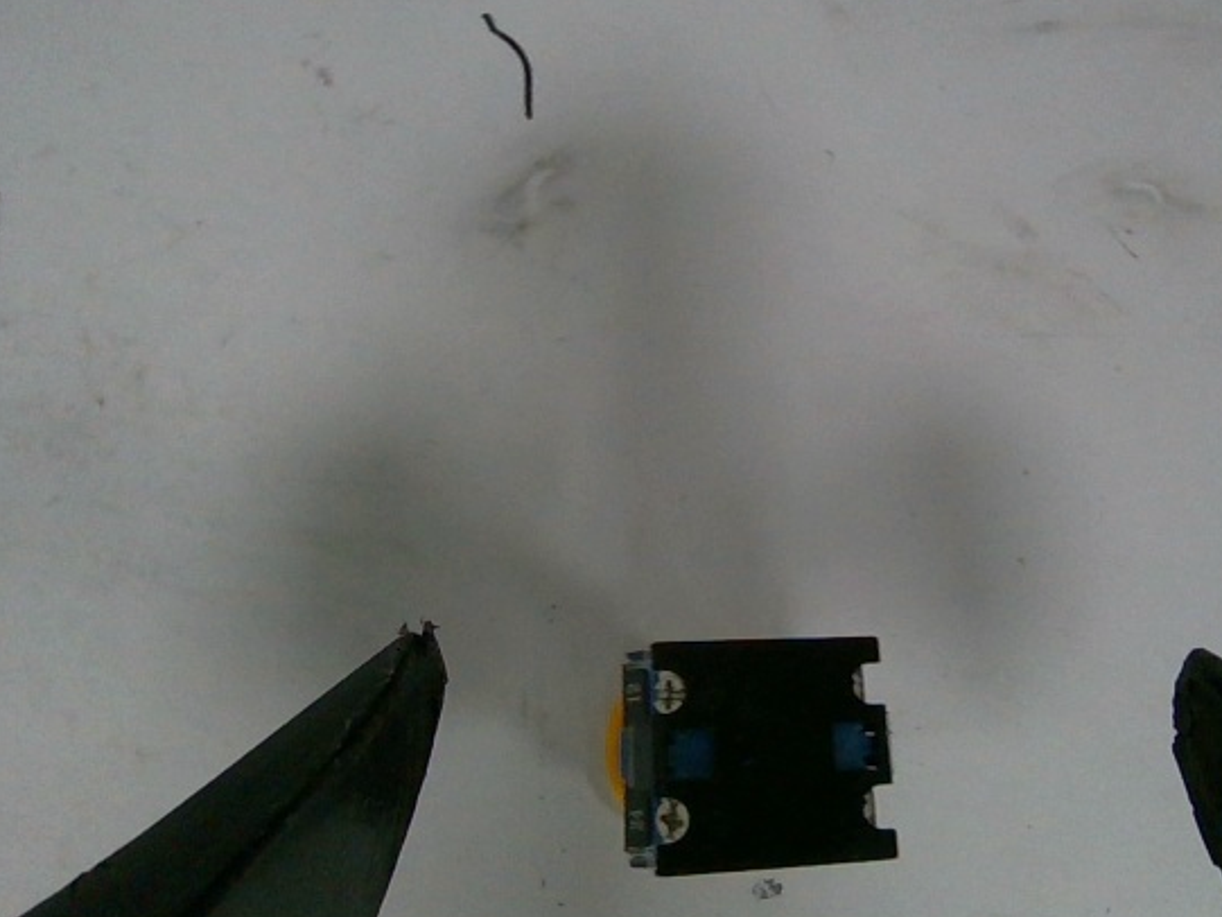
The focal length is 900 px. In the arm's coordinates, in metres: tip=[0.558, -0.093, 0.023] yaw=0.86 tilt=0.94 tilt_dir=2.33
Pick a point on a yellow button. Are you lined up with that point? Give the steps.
Yellow button: at (760, 757)
Spot straight below the gripper: (757, 670)
Offset right in the picture ≈ 0.001 m
Offset up in the picture ≈ -0.011 m
Picture right, in the arm's axes = (cos(yaw), sin(yaw)) = (cos(0.86), sin(0.86)) = (0.652, 0.758)
Picture up, in the arm's axes = (-sin(yaw), cos(yaw)) = (-0.758, 0.652)
Move = offset right × picture right + offset up × picture up = 0.001 × (0.652, 0.758) + (-0.011) × (-0.758, 0.652) = (0.009, -0.006) m
New position = tip + move = (0.558, -0.093) + (0.009, -0.006) = (0.567, -0.099) m
Length of the move = √(0.009² + (-0.006)²) = 0.011 m
Lined up (within 0.02 m)? 0.011 < 0.02, so yes
